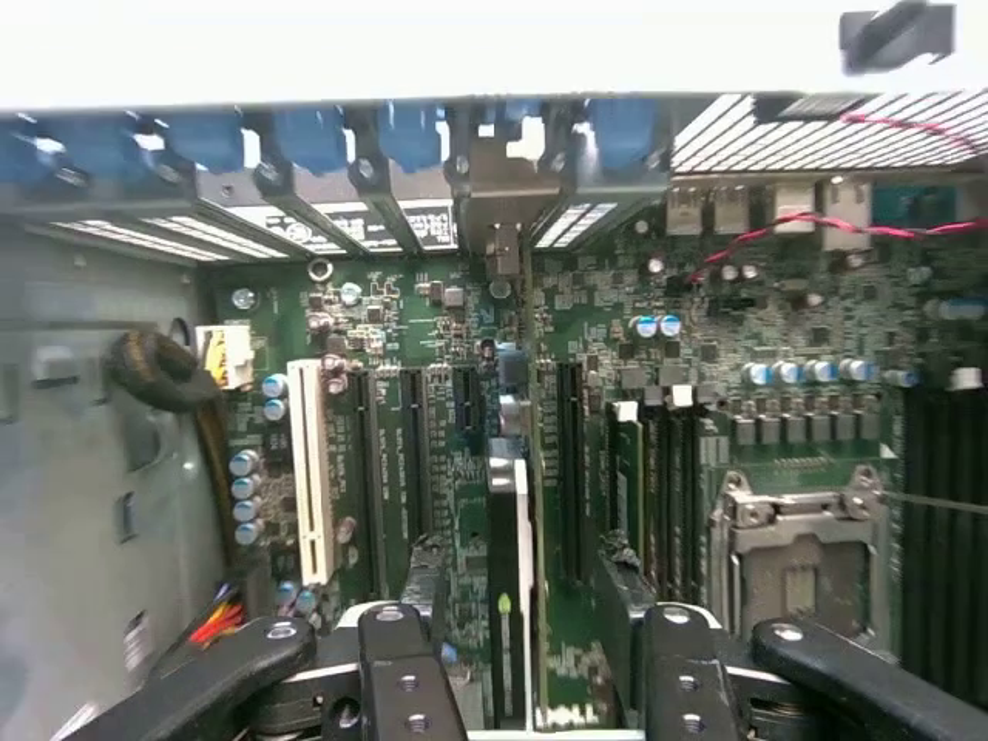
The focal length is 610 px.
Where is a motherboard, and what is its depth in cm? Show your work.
Pixel: (704, 394)
Opposite edges: (240, 522), (904, 424)
Size in the image = √((904 - 240)² + (522 - 424)²) = 671 px
True size ≈ 27.2 cm
Depth = focal length × true size / size in the image = 610 × 27.2 / 671 = 24.7 cm
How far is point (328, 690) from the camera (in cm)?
8.7
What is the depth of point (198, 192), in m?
0.129
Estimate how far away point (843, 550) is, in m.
0.251
